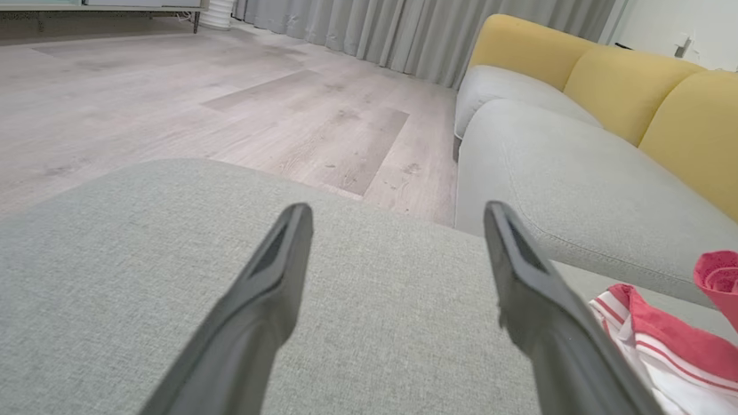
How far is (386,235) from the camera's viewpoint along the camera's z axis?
1.297 feet

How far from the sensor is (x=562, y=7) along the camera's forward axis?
3179 millimetres

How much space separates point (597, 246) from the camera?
59.7 centimetres

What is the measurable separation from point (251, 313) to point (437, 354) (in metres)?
0.215

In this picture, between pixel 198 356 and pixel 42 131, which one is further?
pixel 42 131

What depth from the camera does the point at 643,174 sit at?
36.41 inches

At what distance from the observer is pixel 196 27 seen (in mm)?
2722

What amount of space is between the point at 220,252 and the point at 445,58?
11.466 ft

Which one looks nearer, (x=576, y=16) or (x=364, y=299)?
(x=364, y=299)

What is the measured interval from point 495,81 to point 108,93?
1568 mm

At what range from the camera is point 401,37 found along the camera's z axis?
11.467 feet

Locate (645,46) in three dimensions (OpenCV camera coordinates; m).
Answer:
(1.606, -0.936, 2.361)

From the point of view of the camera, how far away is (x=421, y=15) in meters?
3.397

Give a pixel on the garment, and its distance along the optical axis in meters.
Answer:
(724, 347), 0.280 meters

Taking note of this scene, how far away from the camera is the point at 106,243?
30.1 centimetres

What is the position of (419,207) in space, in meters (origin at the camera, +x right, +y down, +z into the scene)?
(0.156, -0.001, 1.342)

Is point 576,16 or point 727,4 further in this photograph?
point 576,16

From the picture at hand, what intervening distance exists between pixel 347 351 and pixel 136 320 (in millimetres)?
116
